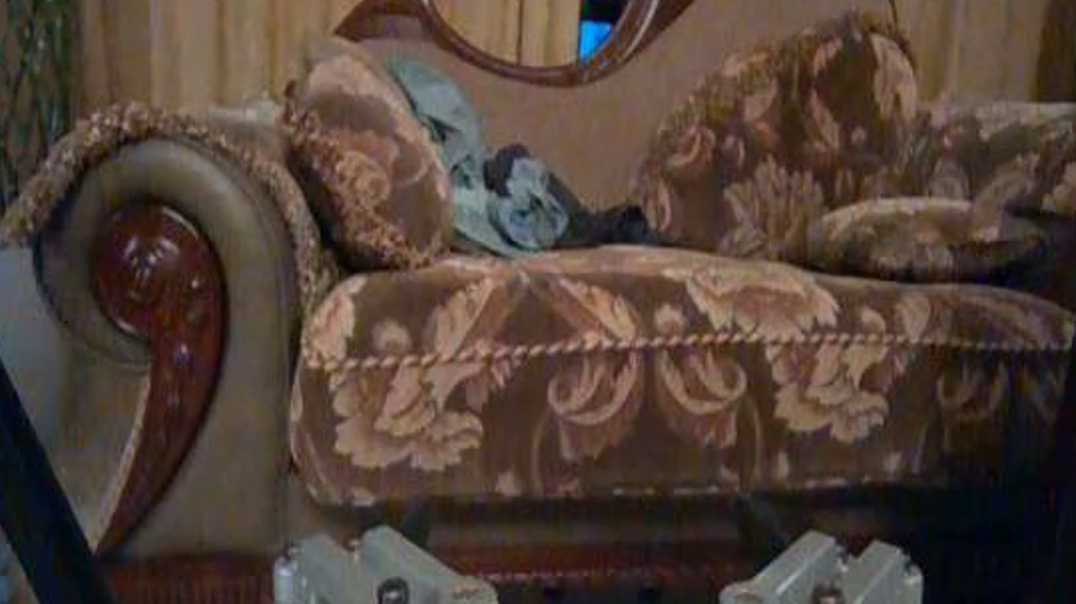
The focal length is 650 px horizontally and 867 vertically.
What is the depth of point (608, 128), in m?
1.733
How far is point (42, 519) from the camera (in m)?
0.341
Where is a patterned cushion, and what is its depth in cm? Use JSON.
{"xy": [792, 134], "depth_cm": 156.1}
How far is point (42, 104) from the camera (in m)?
1.654
